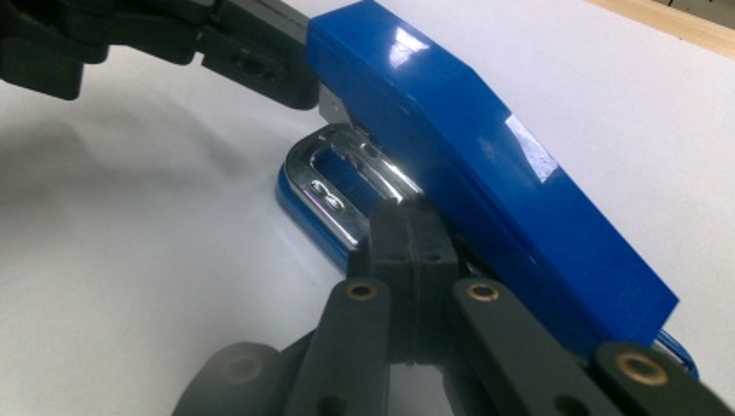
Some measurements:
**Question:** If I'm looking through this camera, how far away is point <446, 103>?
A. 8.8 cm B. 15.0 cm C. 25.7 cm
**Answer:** A. 8.8 cm

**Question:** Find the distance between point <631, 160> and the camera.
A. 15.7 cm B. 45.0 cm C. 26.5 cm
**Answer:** A. 15.7 cm

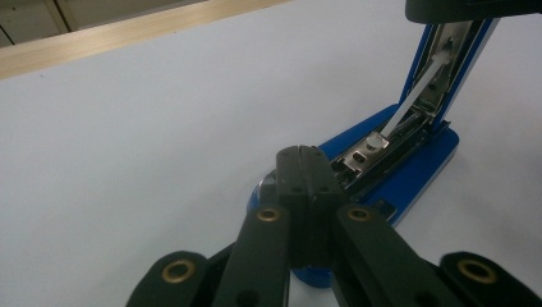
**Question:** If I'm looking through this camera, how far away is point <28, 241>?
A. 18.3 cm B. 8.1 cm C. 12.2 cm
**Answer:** C. 12.2 cm

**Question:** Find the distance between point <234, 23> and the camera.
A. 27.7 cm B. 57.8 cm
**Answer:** A. 27.7 cm

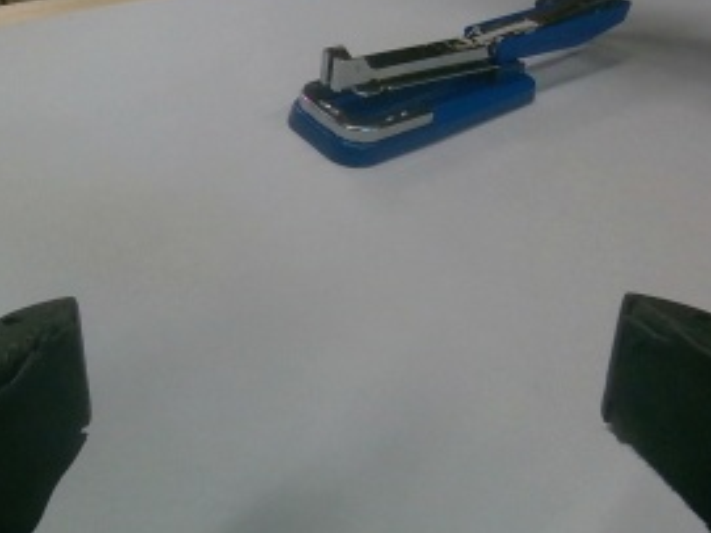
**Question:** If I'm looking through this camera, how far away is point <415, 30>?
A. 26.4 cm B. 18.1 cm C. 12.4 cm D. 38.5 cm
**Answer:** D. 38.5 cm

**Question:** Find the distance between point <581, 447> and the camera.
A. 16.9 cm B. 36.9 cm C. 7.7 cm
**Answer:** A. 16.9 cm

